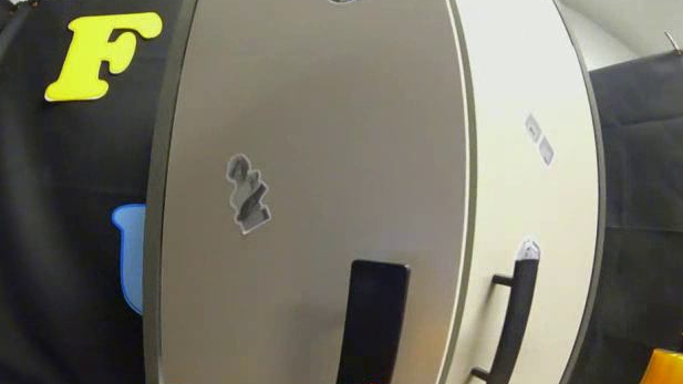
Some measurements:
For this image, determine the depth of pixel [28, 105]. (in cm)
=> Around 62 cm
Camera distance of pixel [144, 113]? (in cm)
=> Around 75 cm
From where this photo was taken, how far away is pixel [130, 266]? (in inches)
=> Around 28 in
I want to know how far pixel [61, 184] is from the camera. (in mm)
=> Around 650 mm
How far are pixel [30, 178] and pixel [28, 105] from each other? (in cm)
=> Around 23 cm
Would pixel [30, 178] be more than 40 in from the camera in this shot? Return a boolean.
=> False
